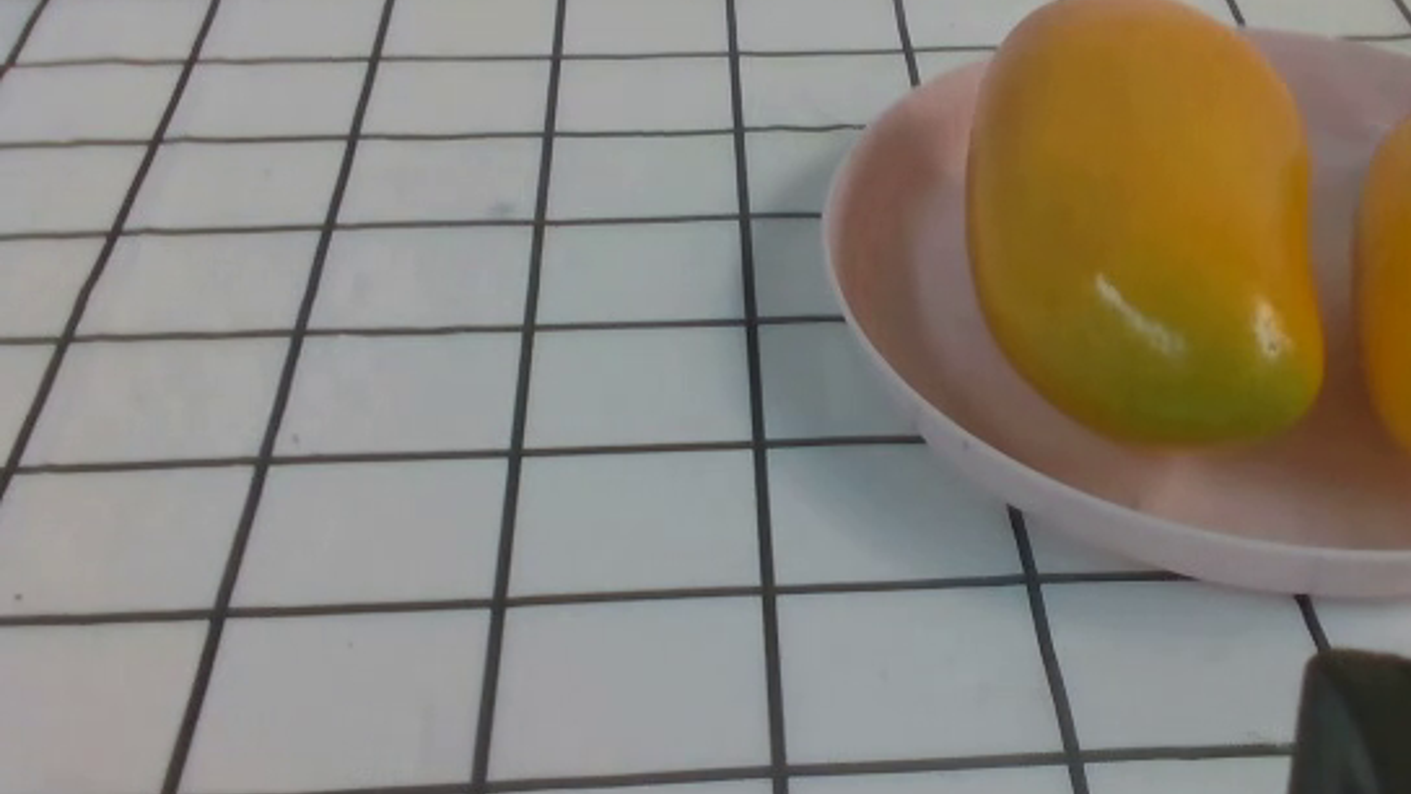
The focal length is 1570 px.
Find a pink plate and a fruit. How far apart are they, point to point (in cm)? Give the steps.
Pink plate: pixel (1324, 507), depth ≈ 30.1 cm
Fruit: pixel (1137, 149), depth ≈ 29.0 cm
Gap in the image plane ≈ 7.6 cm
Depth gap = 30.1 - 29.0 = 1.1 cm
Straight-line distance = √(gap in the image plane² + depth gap²) = √(7.6² + 1.1²) = 7.7 cm
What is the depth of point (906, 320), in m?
0.339
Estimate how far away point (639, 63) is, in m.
0.429
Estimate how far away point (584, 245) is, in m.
0.366
